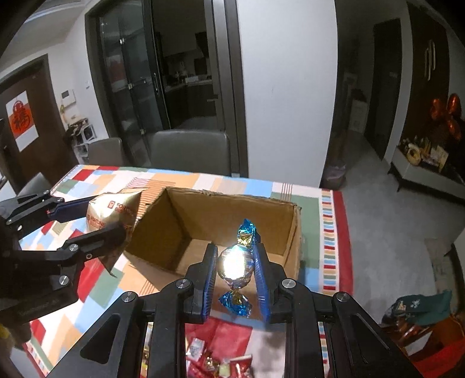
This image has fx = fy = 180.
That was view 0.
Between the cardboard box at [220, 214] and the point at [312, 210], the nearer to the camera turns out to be the cardboard box at [220, 214].
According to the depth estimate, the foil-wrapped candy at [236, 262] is 108mm from the camera.
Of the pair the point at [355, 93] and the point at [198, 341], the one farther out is the point at [355, 93].
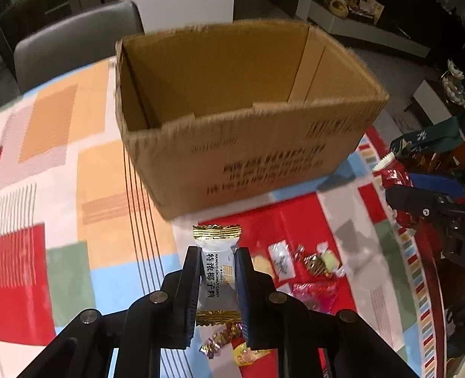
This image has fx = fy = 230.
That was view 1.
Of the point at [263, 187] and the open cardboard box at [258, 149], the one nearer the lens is the open cardboard box at [258, 149].
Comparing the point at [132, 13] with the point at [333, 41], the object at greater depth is the point at [132, 13].
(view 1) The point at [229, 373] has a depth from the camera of 195mm.
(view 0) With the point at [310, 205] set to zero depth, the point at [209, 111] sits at 2802mm.
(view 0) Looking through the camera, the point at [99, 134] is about 1730mm away.
